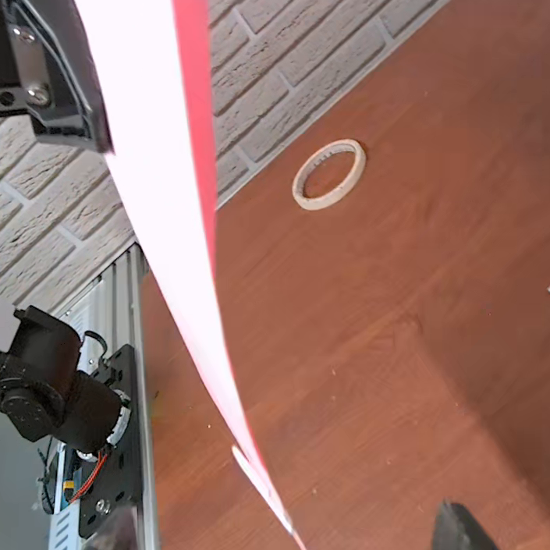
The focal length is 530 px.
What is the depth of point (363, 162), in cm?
56.1
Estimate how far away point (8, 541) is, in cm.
53.7
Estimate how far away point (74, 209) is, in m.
0.742
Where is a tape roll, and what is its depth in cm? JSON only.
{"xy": [330, 150], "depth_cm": 61.0}
